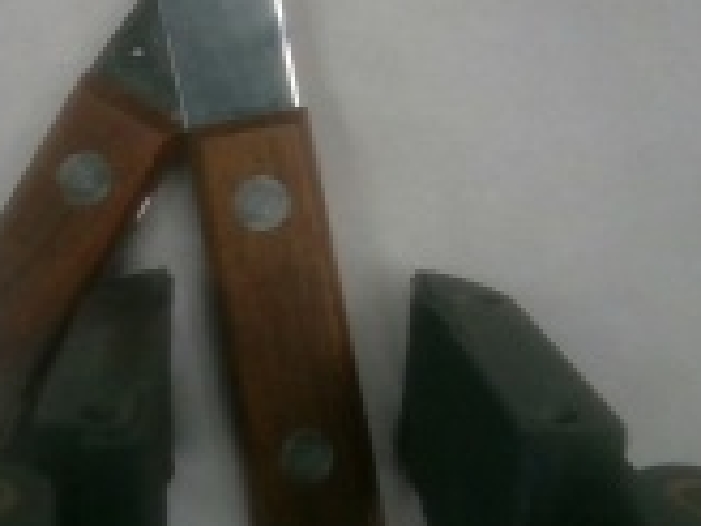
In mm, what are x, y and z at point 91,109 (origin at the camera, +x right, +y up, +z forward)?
(-28, 17, 98)

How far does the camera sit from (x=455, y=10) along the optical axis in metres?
0.112

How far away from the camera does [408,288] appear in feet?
0.368

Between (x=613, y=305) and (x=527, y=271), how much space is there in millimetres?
11

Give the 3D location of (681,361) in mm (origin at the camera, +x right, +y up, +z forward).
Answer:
(38, -12, 116)

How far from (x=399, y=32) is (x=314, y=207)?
2.6 cm

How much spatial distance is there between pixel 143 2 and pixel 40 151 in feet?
0.067

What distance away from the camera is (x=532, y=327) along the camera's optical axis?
0.086 metres

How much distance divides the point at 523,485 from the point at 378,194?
1.89 inches

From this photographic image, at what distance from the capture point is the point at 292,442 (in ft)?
0.333

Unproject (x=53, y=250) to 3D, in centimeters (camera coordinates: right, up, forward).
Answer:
(-3.2, 0.1, 9.8)

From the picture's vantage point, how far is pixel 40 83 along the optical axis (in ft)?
0.350

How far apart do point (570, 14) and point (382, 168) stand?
28mm

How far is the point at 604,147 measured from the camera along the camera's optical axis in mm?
115

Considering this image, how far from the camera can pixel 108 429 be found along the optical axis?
6.6 centimetres

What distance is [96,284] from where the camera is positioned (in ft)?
0.337

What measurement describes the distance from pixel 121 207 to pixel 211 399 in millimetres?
26

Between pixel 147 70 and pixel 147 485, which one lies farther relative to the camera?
pixel 147 70

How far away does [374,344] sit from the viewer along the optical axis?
4.41 inches

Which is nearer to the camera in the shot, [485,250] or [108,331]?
[108,331]

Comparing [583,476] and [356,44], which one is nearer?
[583,476]
